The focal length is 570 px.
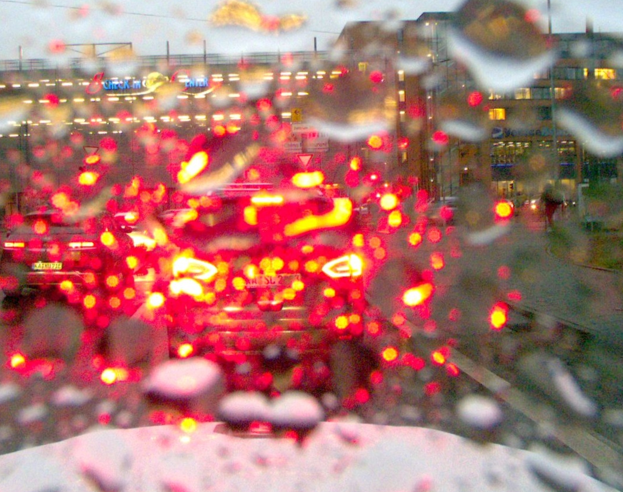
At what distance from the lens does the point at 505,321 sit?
26.5 feet

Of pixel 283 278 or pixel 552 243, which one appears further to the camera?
pixel 552 243

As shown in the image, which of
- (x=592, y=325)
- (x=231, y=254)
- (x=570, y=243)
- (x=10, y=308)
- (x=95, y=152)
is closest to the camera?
(x=231, y=254)

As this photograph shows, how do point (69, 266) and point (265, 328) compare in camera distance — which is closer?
point (265, 328)

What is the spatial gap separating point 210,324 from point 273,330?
545 mm

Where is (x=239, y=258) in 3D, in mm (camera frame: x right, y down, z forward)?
(-649, 101, 4821)

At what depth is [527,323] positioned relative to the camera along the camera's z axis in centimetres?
802

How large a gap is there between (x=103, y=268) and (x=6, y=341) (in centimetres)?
197

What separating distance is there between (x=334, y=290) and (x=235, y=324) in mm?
879

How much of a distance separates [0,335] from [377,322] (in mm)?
7256

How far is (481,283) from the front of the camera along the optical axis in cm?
1069

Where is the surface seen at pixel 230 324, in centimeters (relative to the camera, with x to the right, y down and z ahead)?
(-71, 63, 476)

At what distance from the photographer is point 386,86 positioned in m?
26.5

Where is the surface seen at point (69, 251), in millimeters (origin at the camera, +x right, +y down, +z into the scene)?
(-4277, 90, 9562)

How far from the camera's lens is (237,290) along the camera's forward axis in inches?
187

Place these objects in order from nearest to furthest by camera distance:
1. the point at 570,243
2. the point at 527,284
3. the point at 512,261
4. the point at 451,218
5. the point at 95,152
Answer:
the point at 527,284 → the point at 512,261 → the point at 570,243 → the point at 95,152 → the point at 451,218

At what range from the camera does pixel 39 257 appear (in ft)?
31.1

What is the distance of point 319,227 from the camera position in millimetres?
4916

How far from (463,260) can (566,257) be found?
2111mm

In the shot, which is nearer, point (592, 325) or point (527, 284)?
point (592, 325)

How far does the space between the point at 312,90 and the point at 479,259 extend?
1545 centimetres

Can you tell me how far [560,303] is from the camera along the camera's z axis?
845cm

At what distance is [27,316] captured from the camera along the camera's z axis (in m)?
9.28
